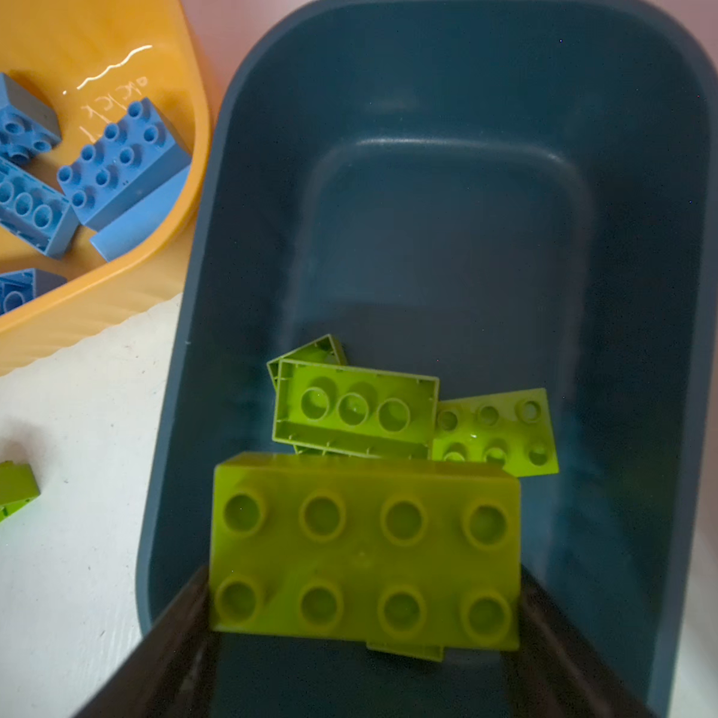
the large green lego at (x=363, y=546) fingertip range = 0.02 m
